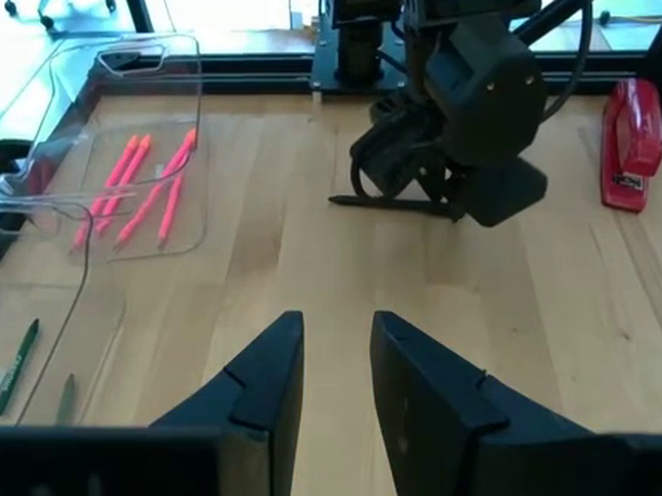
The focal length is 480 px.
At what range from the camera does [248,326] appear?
1.387 ft

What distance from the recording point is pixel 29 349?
40.8 cm

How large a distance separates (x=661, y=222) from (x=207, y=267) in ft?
1.47

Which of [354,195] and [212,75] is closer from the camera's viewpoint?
[354,195]

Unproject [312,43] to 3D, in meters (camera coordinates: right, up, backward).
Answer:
(-0.029, 0.302, -0.714)

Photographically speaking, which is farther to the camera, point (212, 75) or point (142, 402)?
point (212, 75)

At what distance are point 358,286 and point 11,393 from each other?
313 mm

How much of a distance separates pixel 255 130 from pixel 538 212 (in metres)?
0.34

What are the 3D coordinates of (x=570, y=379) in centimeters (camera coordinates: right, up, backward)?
(18.8, -10.3, -39.2)

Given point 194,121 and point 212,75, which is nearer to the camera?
point 194,121

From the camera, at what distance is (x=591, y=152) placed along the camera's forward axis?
0.56 meters

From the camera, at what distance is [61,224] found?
0.50 metres

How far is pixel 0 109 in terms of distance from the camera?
221.4cm

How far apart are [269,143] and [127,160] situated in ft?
0.56

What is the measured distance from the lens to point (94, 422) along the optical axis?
1.206 ft

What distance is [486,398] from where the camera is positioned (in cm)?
6.7

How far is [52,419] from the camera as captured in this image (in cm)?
36.8
